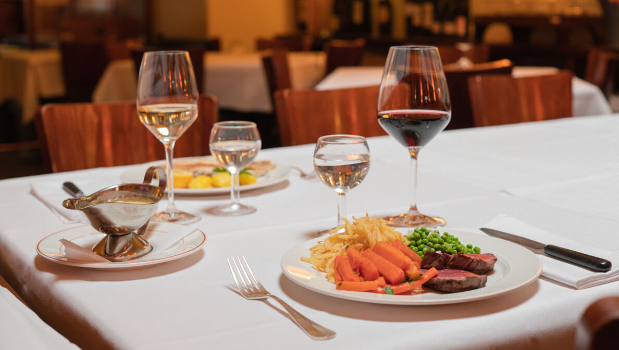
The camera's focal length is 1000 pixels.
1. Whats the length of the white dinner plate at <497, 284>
Approximately 27.1 cm.
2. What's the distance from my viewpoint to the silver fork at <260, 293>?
106.6 cm or so.
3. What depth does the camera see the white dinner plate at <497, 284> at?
The white dinner plate at <497, 284> sits about 103.6 cm away.
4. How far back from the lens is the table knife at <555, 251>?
About 115.9 cm from the camera.
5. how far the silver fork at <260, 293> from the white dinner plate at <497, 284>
I'd say 24.9 cm.
